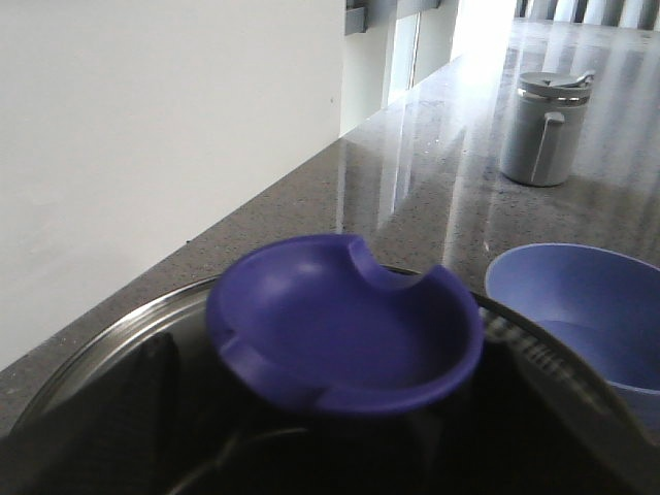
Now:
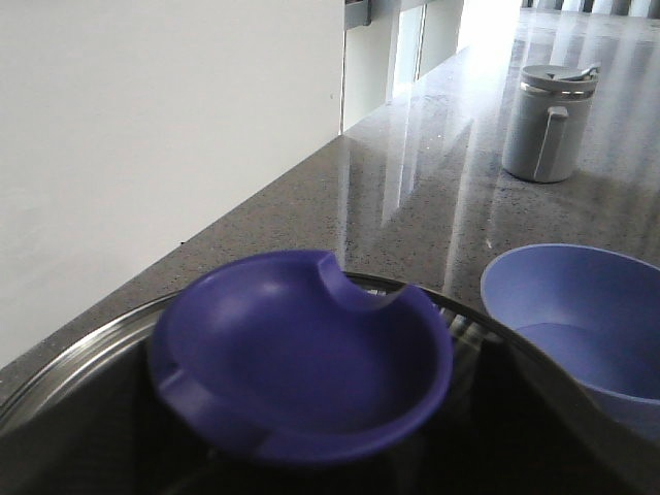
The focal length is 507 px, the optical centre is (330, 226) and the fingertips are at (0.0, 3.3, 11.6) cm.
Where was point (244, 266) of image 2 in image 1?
[280, 248]
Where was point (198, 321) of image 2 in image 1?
[245, 295]
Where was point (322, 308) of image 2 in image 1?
[355, 287]
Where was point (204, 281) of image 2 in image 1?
[246, 260]
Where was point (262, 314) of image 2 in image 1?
[301, 290]
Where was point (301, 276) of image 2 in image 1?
[333, 258]
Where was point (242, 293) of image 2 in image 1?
[281, 272]
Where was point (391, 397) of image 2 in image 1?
[426, 363]
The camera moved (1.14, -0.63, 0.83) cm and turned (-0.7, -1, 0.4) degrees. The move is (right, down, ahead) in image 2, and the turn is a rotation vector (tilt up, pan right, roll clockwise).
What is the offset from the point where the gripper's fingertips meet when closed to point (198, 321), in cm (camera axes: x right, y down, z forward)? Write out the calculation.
In image 1: (245, 295)
Lens distortion: small
Without the rotation = (245, 295) rotated by (0.7, 1, -0.4) degrees = (255, 289)
Disparity in x = 255 - 198 = 57 px
Pixels from centre = 255 - 330 = -75 px
Depth = (focal length * move right - pixels from centre * move ahead) / disparity = (507 * 1.14 - (-75) * 0.83) / 57 = (577.98 - (-62.25)) / 57 = 640.23 / 57 = 11.2 cm
Right of the camera = (x - centre x) * depth / focal length = (198 - 330) * 11.2 / 507 = -2.9 cm
Down from the camera = (y - centre y) * depth / focal length = (321 - 226) * 11.2 / 507 = 2.1 cm
Offset = (right, down, depth) - fingertips = (-2.9, 2.1, 11.2) - (0.0, 3.3, 11.6) = (-2.9, -1.2, -0.4) cm
Between the fingers? maybe
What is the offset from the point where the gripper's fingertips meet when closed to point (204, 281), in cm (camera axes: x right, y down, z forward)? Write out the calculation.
In image 1: (246, 260)
Lens distortion: small
Without the rotation = (246, 260) rotated by (0.7, 1, -0.4) degrees = (255, 254)
Disparity in x = 255 - 204 = 51 px
Pixels from centre = 255 - 330 = -75 px
Depth = (focal length * move right - pixels from centre * move ahead) / disparity = (507 * 1.14 - (-75) * 0.83) / 51 = (577.98 - (-62.25)) / 51 = 640.23 / 51 = 12.6 cm
Right of the camera = (x - centre x) * depth / focal length = (204 - 330) * 12.6 / 507 = -3.1 cm
Down from the camera = (y - centre y) * depth / focal length = (281 - 226) * 12.6 / 507 = 1.4 cm
Offset = (right, down, depth) - fingertips = (-3.1, 1.4, 12.6) - (0.0, 3.3, 11.6) = (-3.1, -1.9, 1.0) cm
Between the fingers? no
